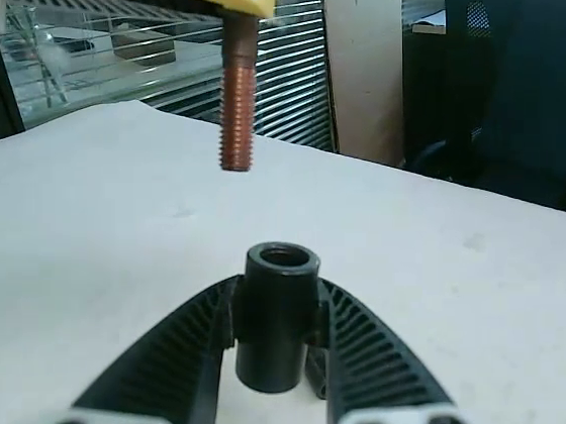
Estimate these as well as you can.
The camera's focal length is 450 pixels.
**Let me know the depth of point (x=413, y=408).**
3.2 in.

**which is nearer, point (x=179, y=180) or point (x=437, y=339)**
Point (x=437, y=339).

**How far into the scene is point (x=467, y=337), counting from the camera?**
11.2 in.

